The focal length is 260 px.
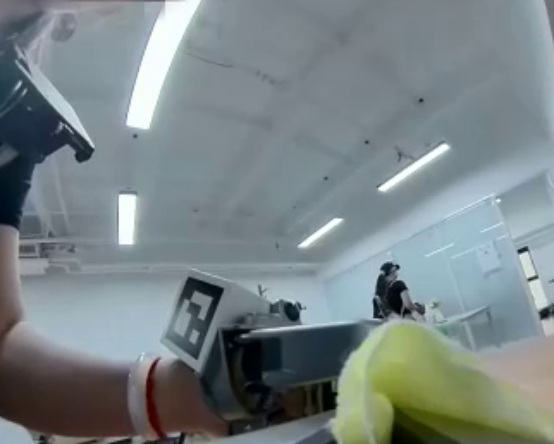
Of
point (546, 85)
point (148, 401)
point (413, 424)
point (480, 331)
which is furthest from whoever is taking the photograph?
point (480, 331)

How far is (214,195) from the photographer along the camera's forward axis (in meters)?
4.874

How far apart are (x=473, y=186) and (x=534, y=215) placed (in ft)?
5.731

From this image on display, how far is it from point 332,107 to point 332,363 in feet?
12.488

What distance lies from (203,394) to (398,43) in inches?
139.98

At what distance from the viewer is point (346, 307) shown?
5.209 m

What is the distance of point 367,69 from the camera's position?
295.3 cm

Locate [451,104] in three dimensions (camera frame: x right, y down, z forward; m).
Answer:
(2.391, -1.910, 3.220)

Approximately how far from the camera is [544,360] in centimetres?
30.5

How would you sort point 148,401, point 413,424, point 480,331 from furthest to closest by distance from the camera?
point 480,331 > point 148,401 > point 413,424

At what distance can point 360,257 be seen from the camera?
5.223 metres

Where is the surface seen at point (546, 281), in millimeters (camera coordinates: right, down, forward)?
(5295, 960, 3241)

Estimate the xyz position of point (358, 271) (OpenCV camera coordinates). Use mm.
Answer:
(1655, 998, 5150)

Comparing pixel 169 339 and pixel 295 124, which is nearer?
pixel 169 339

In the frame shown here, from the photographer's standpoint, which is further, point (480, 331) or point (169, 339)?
point (480, 331)

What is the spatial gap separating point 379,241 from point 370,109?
255.8 centimetres

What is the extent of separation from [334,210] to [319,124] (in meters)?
2.349

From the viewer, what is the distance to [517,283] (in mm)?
2537

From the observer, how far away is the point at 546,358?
309mm

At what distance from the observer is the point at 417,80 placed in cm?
298.8

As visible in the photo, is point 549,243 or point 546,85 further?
point 549,243

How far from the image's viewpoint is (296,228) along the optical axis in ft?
20.215

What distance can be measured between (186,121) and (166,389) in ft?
12.352
